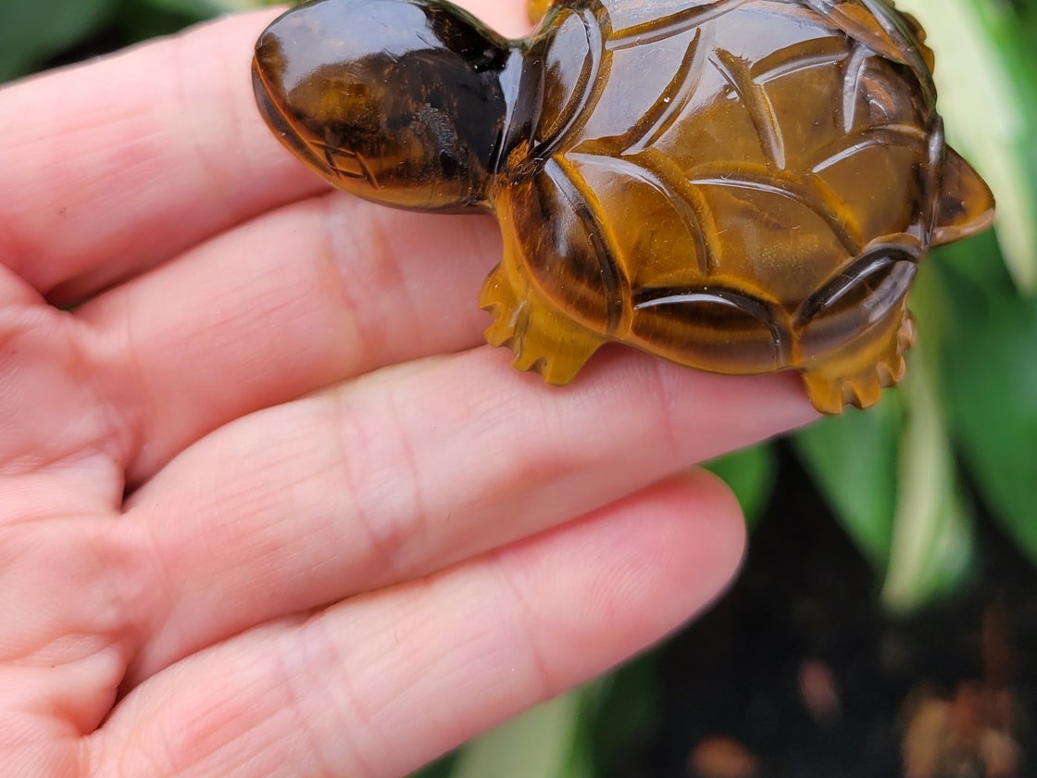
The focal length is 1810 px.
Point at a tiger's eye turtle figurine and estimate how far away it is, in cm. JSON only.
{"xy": [654, 152], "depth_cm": 14.2}
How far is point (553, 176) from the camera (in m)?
0.14
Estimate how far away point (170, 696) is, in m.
0.14
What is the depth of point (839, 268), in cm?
14.2
